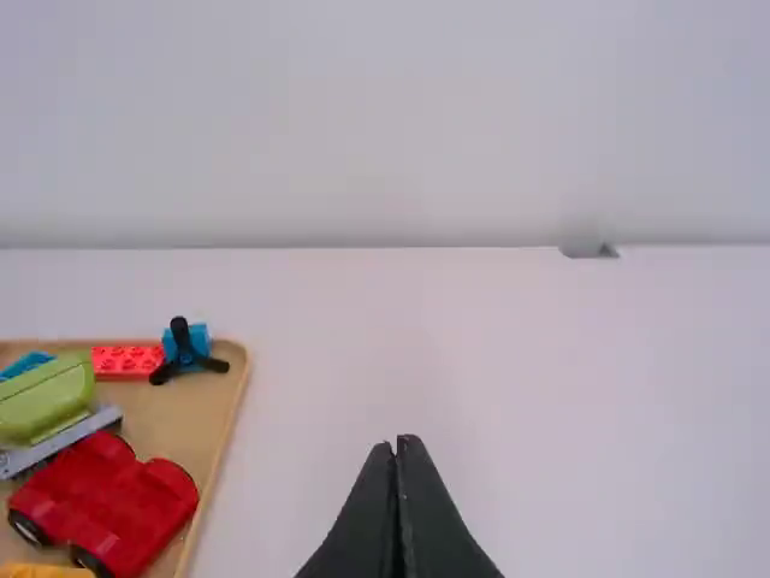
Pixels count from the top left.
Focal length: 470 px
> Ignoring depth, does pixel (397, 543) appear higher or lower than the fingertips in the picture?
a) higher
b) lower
b) lower
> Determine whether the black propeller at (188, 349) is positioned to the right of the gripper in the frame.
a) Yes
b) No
b) No
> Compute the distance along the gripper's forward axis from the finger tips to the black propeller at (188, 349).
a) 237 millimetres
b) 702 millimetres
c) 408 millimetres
a) 237 millimetres
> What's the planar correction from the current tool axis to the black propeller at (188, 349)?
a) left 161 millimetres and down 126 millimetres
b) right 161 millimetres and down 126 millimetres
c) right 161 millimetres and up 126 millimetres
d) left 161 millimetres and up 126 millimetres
a) left 161 millimetres and down 126 millimetres
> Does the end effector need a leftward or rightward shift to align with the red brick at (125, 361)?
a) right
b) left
b) left
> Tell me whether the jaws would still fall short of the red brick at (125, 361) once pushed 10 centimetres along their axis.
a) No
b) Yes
b) Yes
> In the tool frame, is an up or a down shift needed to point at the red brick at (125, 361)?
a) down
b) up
a) down
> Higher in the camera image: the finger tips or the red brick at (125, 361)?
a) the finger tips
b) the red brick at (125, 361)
b) the red brick at (125, 361)
